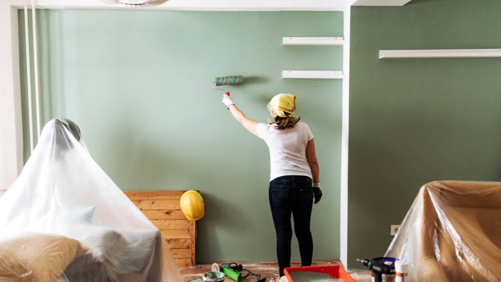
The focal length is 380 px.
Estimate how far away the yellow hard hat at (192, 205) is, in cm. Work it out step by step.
Endpoints: (192, 190), (192, 221)
Actual span ≈ 23.3 cm
Apparent span = 221 - 190 = 31 px
Distance = focal length * actual span / apparent span = 380 * 23.3 / 31 = 285.6 cm
